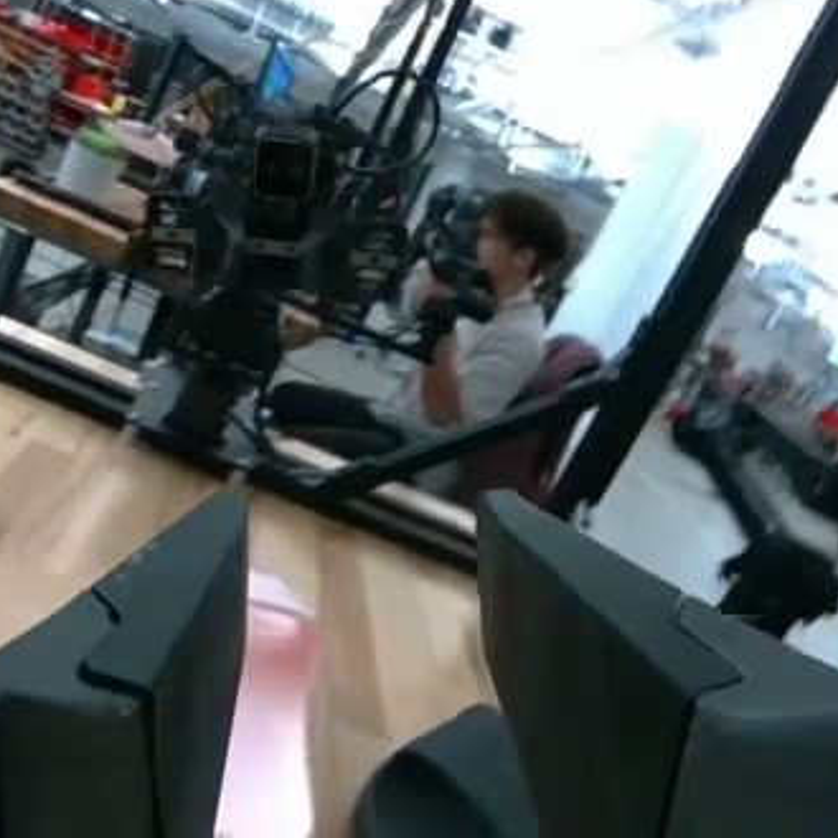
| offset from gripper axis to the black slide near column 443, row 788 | 6 cm right, then 28 cm down |
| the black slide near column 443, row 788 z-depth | 42 cm |
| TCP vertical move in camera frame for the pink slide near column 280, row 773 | down |
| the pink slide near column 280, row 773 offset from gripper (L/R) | 2 cm left |
